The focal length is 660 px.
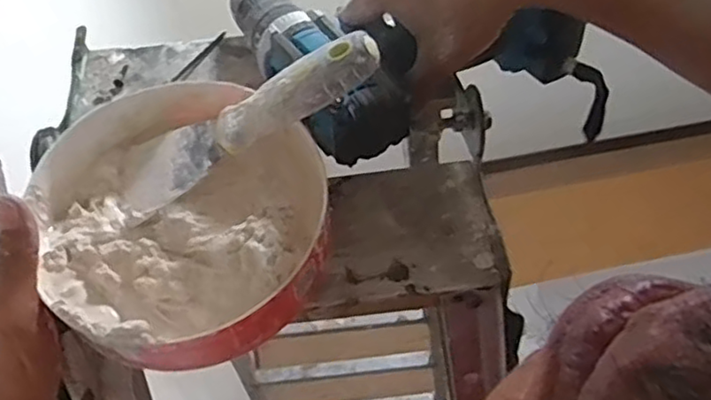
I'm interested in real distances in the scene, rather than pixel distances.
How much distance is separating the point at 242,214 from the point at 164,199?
0.050m

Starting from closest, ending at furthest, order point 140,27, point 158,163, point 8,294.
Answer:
point 8,294 < point 158,163 < point 140,27

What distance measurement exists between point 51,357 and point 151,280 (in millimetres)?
66

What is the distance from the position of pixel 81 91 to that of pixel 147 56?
2.21 inches

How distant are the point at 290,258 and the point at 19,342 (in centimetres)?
15.1

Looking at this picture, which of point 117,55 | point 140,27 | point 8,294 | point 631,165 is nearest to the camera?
point 8,294

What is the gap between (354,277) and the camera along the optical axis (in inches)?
15.98

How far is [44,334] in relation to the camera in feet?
1.161

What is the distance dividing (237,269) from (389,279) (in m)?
0.091

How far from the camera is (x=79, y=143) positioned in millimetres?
419

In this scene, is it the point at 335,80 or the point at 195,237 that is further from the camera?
the point at 195,237

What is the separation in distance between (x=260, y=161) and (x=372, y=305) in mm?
123

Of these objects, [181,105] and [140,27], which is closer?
[181,105]

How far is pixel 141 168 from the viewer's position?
1.410 ft

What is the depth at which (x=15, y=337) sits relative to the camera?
344mm

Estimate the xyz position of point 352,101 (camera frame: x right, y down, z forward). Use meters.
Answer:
(-0.002, -0.058, 0.392)

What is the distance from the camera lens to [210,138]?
0.410 m

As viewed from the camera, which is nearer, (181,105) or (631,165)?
(181,105)

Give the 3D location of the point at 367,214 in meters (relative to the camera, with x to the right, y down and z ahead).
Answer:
(0.008, 0.009, 0.431)

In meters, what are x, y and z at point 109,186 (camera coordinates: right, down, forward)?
(-0.160, -0.009, 0.432)

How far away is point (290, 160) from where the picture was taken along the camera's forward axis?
0.440 meters

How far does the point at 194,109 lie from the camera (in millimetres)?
444

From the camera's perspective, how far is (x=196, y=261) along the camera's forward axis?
395mm
